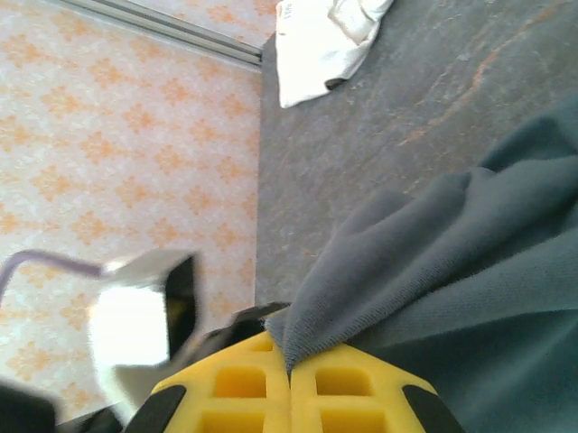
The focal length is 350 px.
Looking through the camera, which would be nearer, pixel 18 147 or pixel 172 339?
pixel 172 339

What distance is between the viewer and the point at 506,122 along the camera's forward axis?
0.938 ft

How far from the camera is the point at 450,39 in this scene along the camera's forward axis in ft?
1.113

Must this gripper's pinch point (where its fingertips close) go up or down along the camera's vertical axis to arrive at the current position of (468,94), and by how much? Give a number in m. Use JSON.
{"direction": "up", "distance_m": 0.144}

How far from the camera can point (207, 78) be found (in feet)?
2.433

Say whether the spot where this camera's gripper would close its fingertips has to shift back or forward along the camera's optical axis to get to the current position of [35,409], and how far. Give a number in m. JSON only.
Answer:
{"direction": "forward", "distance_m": 0.072}

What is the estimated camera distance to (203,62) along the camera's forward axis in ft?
2.430

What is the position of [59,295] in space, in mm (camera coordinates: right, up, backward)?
(-386, -135, -578)

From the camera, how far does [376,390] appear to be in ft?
0.209

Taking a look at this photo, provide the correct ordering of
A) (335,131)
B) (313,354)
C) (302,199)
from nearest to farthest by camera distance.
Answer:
(313,354) → (335,131) → (302,199)

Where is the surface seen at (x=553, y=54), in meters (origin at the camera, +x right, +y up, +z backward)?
(0.194, 0.119, -0.261)

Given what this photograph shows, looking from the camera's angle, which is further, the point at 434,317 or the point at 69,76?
the point at 69,76

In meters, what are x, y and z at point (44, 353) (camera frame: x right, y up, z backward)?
(-0.398, -0.225, -0.561)

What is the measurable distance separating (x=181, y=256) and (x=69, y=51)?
64.2 centimetres

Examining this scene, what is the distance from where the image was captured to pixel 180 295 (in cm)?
15.6

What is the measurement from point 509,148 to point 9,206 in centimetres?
67.7

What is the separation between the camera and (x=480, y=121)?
30.5 cm

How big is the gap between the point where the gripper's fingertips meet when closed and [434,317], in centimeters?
3.8

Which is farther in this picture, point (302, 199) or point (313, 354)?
point (302, 199)

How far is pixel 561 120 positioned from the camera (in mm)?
225

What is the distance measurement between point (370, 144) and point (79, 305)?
1.769 feet

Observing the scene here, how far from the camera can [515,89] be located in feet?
0.925

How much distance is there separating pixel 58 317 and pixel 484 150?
0.654 metres

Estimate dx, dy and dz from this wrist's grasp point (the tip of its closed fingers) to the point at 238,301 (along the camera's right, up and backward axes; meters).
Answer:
(-0.113, -0.150, -0.645)

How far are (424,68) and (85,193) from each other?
56.7 cm

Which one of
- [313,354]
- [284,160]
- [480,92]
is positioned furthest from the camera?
[284,160]

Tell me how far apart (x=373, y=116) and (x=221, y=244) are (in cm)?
43.1
